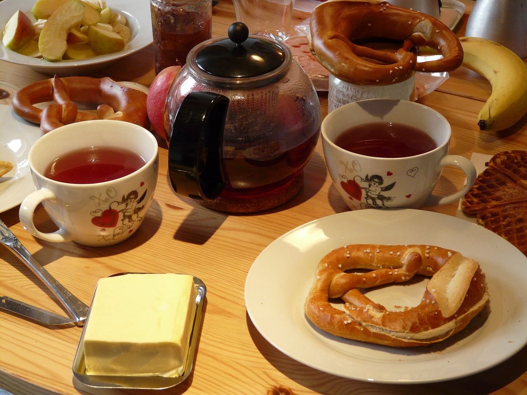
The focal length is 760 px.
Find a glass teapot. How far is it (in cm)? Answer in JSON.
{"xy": [240, 123], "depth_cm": 67.1}
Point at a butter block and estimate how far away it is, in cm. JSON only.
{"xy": [139, 325], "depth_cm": 55.3}
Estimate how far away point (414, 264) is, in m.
0.606
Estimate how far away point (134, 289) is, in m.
0.579
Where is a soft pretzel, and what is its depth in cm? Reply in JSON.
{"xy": [388, 268], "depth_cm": 62.2}
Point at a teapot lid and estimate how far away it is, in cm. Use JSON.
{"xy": [241, 54], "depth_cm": 66.7}
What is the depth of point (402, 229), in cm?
65.6
